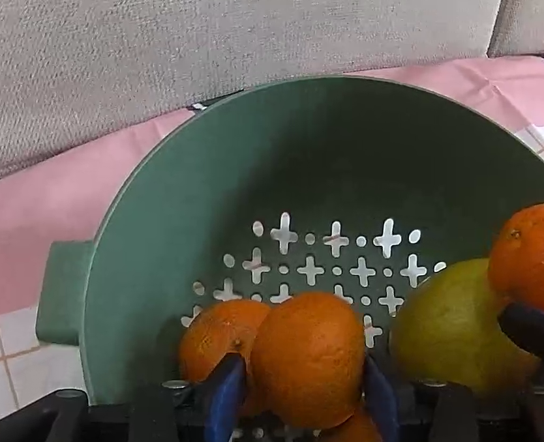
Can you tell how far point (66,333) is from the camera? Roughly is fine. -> Approximately 13 centimetres
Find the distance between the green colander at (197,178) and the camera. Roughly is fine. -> Approximately 19 centimetres
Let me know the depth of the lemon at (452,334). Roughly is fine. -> Approximately 17 centimetres
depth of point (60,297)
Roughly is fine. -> Approximately 13 centimetres
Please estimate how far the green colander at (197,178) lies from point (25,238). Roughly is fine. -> Approximately 11 centimetres
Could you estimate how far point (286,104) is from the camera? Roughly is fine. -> Approximately 20 centimetres
